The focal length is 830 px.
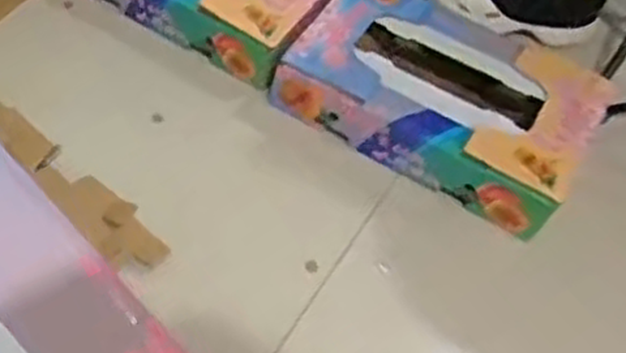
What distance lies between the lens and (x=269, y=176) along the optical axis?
114.2 cm

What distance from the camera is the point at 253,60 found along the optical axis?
119.6cm

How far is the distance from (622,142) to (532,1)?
15.48 inches

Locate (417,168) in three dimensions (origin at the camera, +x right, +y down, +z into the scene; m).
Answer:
(0.134, -0.012, 1.159)

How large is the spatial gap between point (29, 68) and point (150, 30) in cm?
20.1

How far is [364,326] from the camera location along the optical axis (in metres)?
0.947

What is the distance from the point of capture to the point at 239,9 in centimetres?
117.7

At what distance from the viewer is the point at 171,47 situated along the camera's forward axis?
4.070ft

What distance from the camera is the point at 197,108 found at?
1.185 meters

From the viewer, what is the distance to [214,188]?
3.719 feet

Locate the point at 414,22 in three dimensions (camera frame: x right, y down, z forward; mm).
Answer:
(143, -228, 1272)

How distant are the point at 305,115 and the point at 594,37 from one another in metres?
0.534

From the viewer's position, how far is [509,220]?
1.156 m

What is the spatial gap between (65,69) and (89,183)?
0.788ft

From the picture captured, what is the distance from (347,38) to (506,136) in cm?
25.4

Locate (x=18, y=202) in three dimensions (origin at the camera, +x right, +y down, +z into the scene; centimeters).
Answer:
(-12.7, 1.2, 34.2)

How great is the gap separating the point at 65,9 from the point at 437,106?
56.6 cm

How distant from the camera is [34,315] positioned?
0.317 metres
